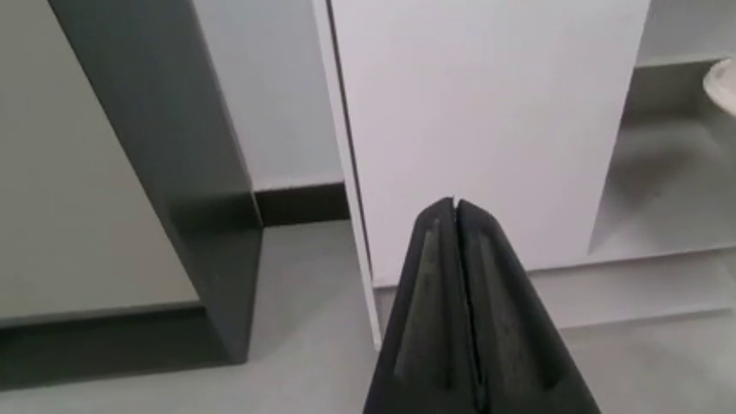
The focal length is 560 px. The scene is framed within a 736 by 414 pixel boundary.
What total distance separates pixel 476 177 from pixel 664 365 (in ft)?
1.192

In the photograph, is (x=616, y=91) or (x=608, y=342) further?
(x=608, y=342)

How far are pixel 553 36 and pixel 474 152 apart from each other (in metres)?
0.122

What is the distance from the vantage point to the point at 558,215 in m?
0.573

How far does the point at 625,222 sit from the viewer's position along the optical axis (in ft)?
2.102

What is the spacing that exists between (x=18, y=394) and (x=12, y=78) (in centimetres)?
46.0

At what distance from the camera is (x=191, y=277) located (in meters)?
0.607

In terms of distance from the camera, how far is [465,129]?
49.9 centimetres

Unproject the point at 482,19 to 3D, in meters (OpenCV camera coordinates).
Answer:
(0.088, -0.142, 0.432)

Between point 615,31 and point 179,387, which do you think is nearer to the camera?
point 615,31

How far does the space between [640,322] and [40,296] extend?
0.711 meters

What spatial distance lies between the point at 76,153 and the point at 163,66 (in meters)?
0.138

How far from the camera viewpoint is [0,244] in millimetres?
567

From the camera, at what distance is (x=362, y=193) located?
543 millimetres

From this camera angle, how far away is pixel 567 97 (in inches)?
18.87

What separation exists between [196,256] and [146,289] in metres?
0.067

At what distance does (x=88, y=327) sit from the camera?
2.476 ft

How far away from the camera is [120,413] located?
0.688m

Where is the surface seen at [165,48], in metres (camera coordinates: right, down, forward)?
(-0.205, -0.160, 0.599)

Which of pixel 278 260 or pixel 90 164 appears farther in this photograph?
pixel 278 260

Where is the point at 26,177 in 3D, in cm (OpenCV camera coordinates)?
(-29.8, -2.5, 51.6)
